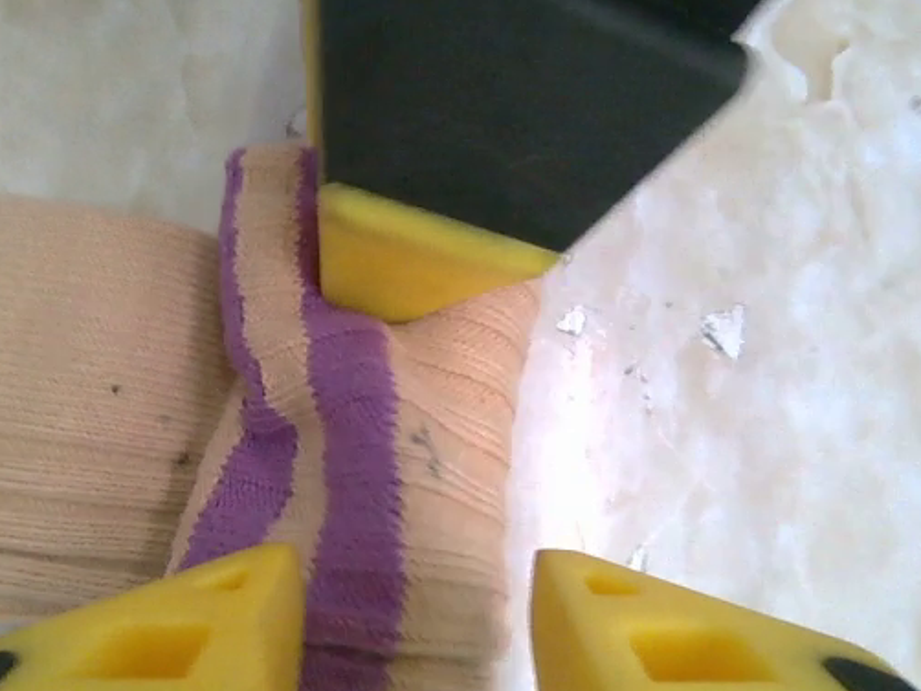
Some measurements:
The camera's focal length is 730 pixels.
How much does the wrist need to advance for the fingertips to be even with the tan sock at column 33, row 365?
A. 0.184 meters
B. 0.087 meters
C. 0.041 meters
C
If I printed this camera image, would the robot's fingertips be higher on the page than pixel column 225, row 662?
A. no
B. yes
B
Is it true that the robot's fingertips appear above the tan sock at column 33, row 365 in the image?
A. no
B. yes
A
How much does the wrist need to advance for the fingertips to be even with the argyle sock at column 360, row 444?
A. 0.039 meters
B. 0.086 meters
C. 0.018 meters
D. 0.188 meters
C
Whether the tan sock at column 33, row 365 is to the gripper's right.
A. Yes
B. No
B
